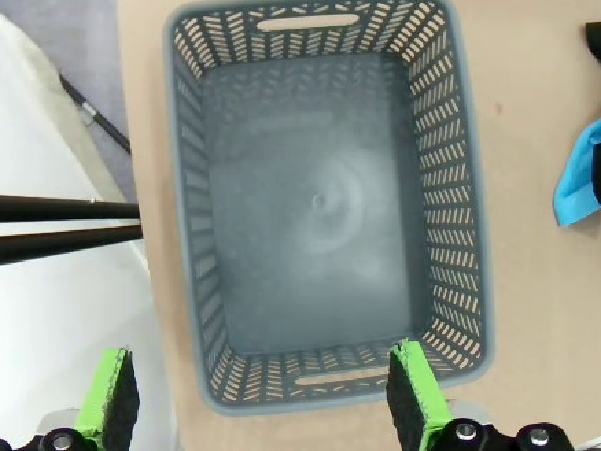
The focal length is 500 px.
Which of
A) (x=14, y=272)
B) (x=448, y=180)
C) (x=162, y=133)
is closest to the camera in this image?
(x=448, y=180)

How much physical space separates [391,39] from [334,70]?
2.56 inches

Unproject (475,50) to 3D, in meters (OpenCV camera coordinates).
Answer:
(0.185, -0.184, 0.482)

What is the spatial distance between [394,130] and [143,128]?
24.3 cm

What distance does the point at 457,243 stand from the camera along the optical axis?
1.318ft

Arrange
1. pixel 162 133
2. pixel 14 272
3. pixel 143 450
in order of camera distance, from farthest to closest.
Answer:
pixel 143 450
pixel 14 272
pixel 162 133

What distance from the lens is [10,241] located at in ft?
1.236

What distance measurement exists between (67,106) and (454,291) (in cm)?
122.0

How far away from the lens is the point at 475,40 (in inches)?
18.95

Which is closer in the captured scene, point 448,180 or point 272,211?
point 448,180

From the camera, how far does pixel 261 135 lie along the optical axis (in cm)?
46.4

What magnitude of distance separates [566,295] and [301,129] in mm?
339

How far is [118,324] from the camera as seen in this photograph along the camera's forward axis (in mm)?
933

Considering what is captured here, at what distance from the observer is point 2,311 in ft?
1.971

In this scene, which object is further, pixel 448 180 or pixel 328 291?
pixel 328 291

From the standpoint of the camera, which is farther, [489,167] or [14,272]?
[14,272]

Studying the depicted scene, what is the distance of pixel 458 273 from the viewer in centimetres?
40.4

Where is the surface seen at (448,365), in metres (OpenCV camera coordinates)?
(0.121, 0.114, 0.386)

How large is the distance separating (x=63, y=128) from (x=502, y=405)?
122.8 cm

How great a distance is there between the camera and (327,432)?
478mm

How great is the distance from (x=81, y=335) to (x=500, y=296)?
660mm

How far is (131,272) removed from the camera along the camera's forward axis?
1.113 metres

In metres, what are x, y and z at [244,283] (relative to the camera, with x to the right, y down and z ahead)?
(-0.052, 0.055, 0.466)
